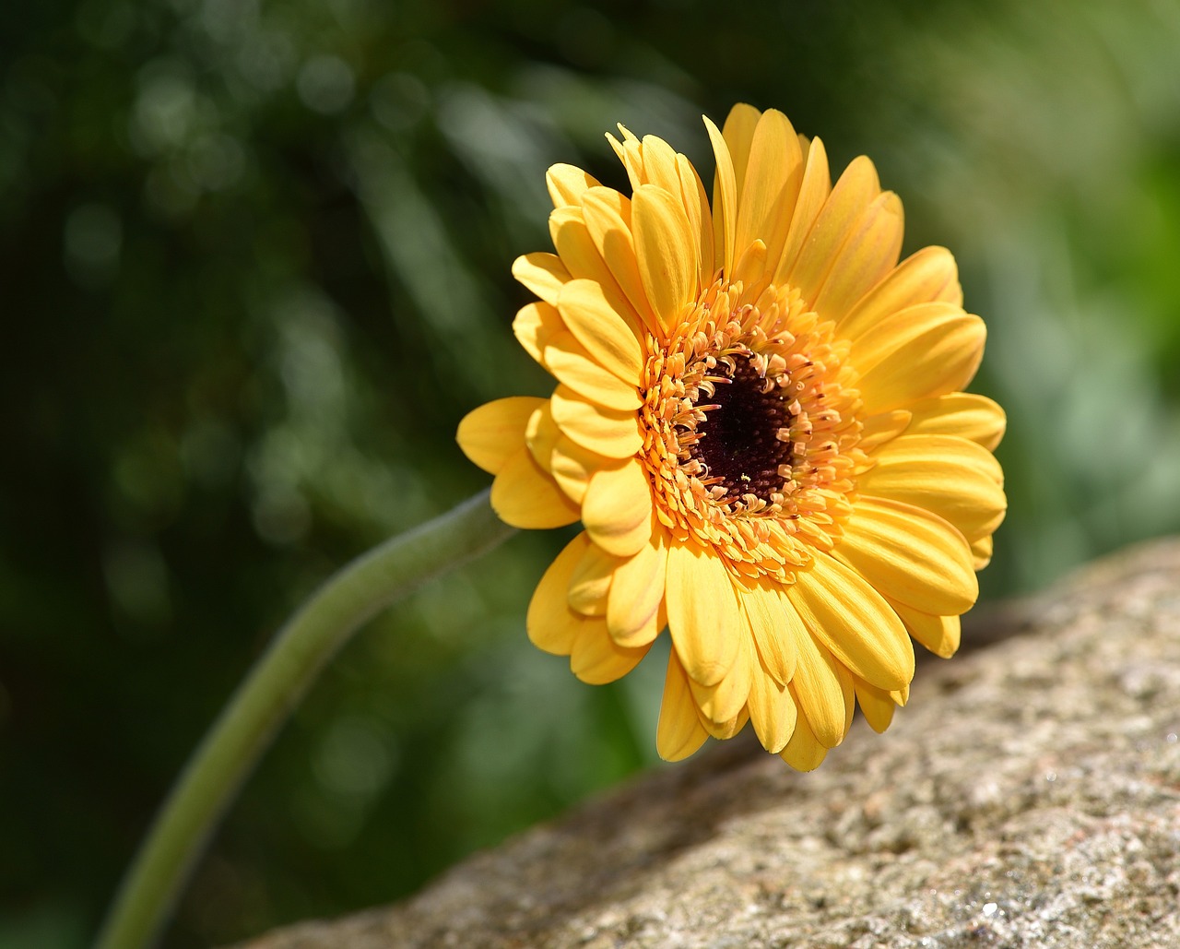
By my estimate, the yellow petal @ <768, 184> is ten inches from the camera.
Measured from the camera, point <1056, 674> is twelve inches away.
In this image, the depth of the dark flower center is roughly ten inches.
Measured from the camera, the flower disc florets are ten inches away.
Relative to the camera, the yellow gerbera flower sits at a depth of ten inches.
The distance from the camera to point <588, 405> is nine inches.
